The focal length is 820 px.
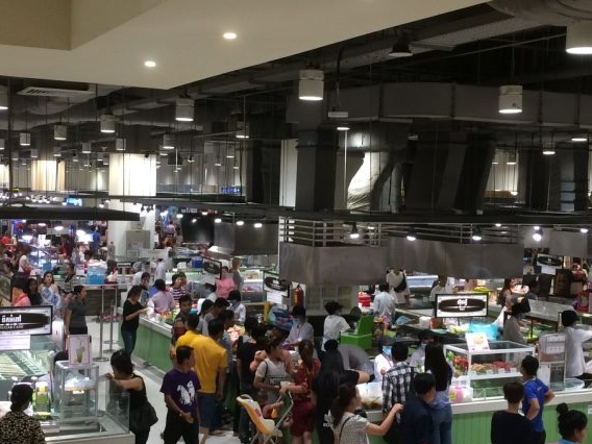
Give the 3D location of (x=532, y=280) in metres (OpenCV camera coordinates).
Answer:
(6.14, 1.54, 21.76)

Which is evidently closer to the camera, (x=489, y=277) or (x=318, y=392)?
(x=318, y=392)

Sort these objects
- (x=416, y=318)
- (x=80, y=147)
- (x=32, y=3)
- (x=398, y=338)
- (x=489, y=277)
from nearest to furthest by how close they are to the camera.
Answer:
(x=32, y=3) → (x=489, y=277) → (x=398, y=338) → (x=416, y=318) → (x=80, y=147)

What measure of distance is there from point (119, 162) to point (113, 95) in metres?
6.79

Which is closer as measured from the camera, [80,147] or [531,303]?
[531,303]

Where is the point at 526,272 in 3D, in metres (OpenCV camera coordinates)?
(6.95, 1.53, 25.19)

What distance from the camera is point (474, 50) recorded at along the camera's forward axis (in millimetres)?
10688

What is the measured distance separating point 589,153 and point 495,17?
9994mm

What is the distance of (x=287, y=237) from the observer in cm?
1320

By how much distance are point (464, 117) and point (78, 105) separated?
871 centimetres

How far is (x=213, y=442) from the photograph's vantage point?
10313 mm

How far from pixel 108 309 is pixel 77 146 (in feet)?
20.1

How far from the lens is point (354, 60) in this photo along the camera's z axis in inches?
369

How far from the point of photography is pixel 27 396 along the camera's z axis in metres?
6.54

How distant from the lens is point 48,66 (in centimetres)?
507

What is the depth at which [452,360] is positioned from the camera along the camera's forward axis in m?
10.3

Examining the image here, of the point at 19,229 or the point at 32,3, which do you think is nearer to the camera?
the point at 32,3

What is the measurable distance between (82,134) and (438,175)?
1070cm

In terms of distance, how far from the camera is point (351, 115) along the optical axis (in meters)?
10.3

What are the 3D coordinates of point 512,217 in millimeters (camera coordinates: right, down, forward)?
(2548, -54, 9855)

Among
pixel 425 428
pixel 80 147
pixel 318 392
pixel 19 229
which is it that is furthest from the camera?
pixel 19 229

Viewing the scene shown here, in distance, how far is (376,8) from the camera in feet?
11.4

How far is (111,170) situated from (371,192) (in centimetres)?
998
